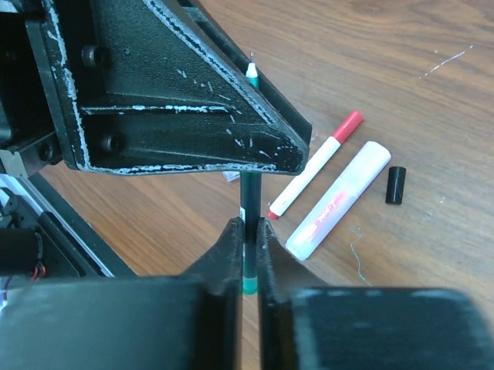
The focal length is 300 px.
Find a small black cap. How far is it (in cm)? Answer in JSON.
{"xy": [395, 185], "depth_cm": 24.4}
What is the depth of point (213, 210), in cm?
32.0
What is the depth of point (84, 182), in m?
0.407
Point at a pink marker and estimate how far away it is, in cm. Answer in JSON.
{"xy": [340, 200], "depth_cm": 25.3}
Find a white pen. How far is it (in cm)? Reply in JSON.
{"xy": [315, 166], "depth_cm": 27.4}
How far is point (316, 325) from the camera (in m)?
0.031
